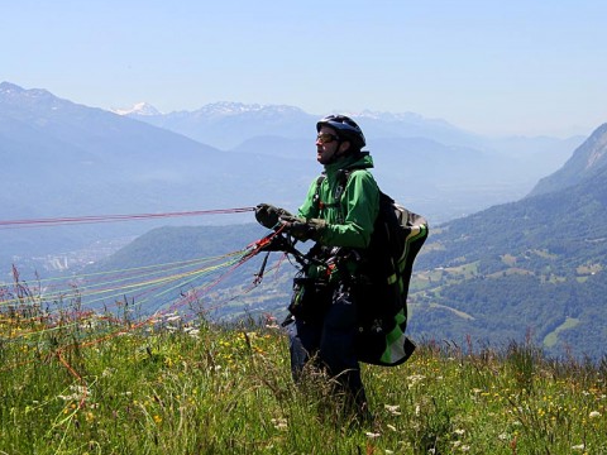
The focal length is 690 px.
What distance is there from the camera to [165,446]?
10.5 feet

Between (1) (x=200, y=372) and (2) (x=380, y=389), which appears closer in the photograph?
(1) (x=200, y=372)

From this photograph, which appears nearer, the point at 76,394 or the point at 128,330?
the point at 76,394

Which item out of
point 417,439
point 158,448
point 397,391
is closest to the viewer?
point 158,448

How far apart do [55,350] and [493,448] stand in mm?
3180

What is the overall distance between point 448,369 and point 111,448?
527cm

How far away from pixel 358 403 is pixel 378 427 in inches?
29.5

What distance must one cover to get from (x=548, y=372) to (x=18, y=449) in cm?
753

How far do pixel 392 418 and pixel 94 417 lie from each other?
2.06m

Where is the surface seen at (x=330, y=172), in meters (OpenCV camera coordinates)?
(0.22, -0.44, 5.54)

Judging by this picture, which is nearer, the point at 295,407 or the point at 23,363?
the point at 295,407

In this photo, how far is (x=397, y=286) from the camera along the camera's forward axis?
17.0 feet

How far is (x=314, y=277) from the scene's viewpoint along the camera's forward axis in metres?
5.37

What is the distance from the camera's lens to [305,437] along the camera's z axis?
377 cm

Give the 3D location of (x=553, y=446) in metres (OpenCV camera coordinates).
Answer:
(1.47, 1.29, 4.09)

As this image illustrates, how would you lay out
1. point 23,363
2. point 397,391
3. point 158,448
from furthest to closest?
point 397,391
point 23,363
point 158,448

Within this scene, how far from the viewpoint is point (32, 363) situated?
16.0ft

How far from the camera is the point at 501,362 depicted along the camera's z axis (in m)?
8.90

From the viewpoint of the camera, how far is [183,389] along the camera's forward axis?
3.59 m

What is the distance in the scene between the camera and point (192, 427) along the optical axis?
11.1 feet

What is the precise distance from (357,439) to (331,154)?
91.6 inches

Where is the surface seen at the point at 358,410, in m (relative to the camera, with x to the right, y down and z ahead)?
(0.39, 1.29, 4.89)

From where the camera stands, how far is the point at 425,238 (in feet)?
17.3
